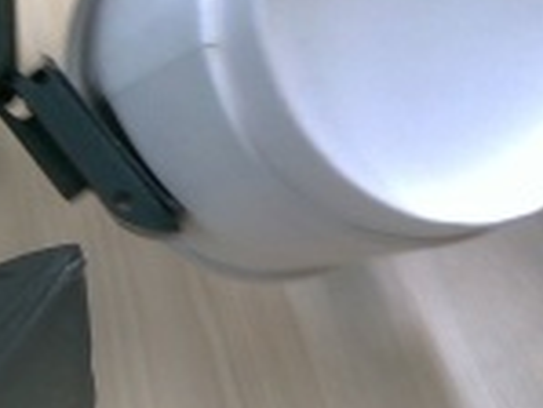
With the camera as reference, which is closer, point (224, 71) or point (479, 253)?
point (224, 71)

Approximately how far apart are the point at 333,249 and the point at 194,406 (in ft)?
0.357

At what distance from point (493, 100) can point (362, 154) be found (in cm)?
2.2

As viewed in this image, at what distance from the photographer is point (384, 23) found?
0.346ft

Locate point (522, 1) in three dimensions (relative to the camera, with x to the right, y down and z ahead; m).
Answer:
(0.036, -0.029, 0.111)

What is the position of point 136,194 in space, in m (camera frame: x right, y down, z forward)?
(-0.024, -0.001, 0.144)

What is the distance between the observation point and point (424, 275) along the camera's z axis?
0.235 metres

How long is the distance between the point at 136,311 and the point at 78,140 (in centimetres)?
11.2

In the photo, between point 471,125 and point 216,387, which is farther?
point 216,387

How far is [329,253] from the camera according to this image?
133 mm

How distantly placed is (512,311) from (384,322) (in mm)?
36

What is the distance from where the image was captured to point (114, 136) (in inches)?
5.78

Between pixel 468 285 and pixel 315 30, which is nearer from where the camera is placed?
pixel 315 30

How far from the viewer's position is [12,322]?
7.8 centimetres

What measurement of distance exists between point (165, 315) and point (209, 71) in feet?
0.485

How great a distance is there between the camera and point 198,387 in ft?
0.737

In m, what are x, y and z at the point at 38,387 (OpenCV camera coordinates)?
(-0.023, 0.019, 0.080)

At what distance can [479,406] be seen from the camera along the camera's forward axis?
204 mm

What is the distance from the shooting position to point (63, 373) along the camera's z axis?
87 millimetres

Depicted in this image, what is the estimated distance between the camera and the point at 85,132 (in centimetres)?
14.4
